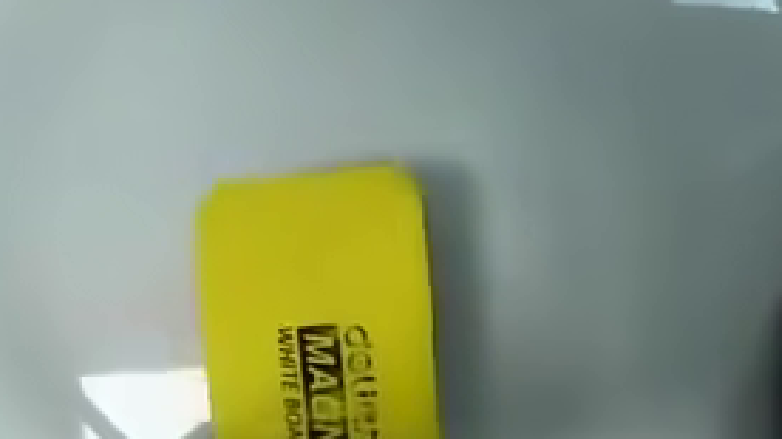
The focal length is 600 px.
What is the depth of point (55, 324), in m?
0.156
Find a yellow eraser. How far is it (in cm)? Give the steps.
Position in the image: (313, 264)
Edges: (215, 425), (435, 409)
Size in the image = √((435 − 215)² + (425 − 409)²) = 221 px
Real size ≈ 4.7 cm
Distance = focal length × real size ÷ size in the image = 600 × 4.7 ÷ 221 = 12.8 cm
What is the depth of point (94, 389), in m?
0.155
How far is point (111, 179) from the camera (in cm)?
15.6
